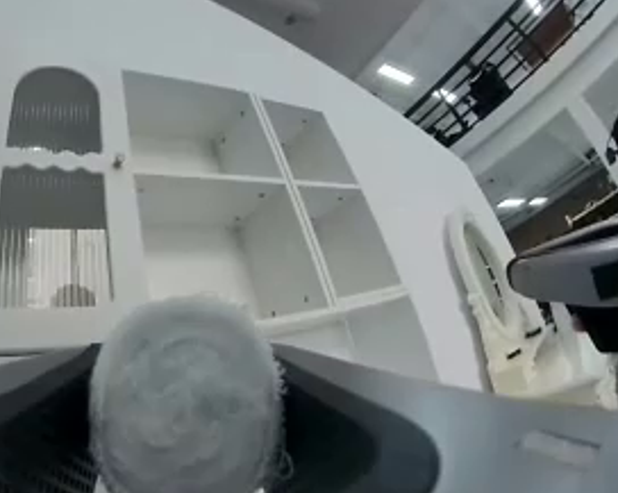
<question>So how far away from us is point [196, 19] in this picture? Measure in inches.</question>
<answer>About 55.0 inches.</answer>
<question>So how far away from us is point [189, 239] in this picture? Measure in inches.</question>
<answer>About 33.5 inches.</answer>
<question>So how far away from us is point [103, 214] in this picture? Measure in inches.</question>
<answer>About 18.8 inches.</answer>
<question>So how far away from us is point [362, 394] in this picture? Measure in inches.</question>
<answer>About 3.6 inches.</answer>
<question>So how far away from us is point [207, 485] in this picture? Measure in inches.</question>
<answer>About 3.6 inches.</answer>
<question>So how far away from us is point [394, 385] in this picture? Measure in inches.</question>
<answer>About 3.8 inches.</answer>
